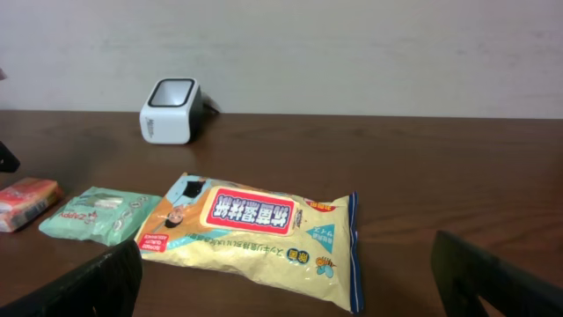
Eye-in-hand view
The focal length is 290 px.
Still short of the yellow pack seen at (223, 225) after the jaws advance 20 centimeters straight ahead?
No.
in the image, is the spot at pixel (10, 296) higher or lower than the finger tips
Lower.
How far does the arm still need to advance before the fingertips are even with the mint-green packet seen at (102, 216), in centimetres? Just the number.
18
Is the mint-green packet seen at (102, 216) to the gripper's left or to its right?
left
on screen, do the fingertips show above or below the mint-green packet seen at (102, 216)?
Below.
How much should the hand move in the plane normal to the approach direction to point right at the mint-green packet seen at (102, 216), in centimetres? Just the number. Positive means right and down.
[-19, 11]
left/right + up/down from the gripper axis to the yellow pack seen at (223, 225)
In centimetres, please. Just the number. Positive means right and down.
[-5, 10]
